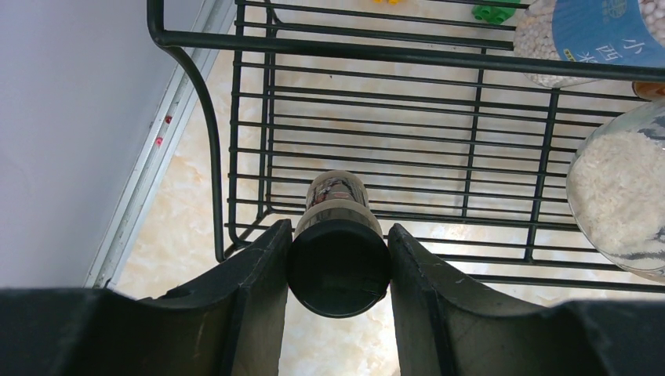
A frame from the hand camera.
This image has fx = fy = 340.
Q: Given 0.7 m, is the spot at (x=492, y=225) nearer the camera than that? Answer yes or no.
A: yes
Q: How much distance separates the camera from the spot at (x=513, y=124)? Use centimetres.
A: Estimated at 36.5 cm.
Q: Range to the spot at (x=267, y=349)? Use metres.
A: 0.101 m from the camera.
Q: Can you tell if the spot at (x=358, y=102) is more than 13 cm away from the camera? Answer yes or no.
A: yes
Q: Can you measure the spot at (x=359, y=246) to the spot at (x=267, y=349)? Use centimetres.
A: Approximately 4.6 cm.
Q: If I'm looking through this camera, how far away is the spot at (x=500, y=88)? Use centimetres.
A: I'd say 35.9 cm.
